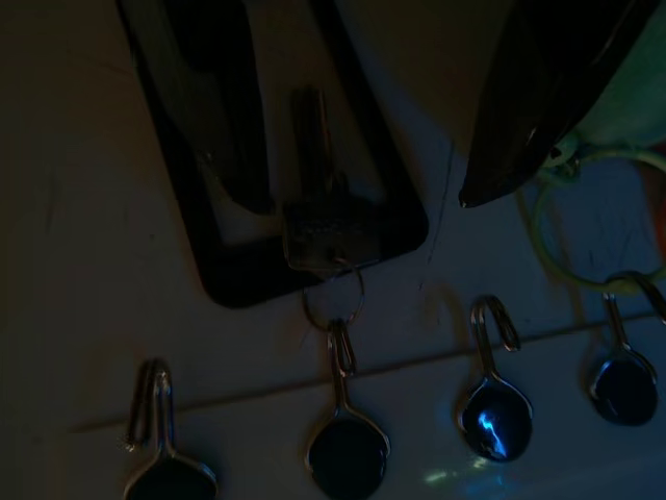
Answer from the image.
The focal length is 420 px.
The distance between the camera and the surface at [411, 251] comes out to 4.5 inches.
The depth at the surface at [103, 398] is 3.9 inches.
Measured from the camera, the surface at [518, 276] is 4.6 inches away.
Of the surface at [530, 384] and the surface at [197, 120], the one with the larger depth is the surface at [530, 384].
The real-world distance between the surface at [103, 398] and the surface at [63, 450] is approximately 0.5 inches.
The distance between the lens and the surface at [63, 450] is 3.8 inches.
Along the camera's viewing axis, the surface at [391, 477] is 4.3 inches out.
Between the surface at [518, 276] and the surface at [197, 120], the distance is 3.7 inches.
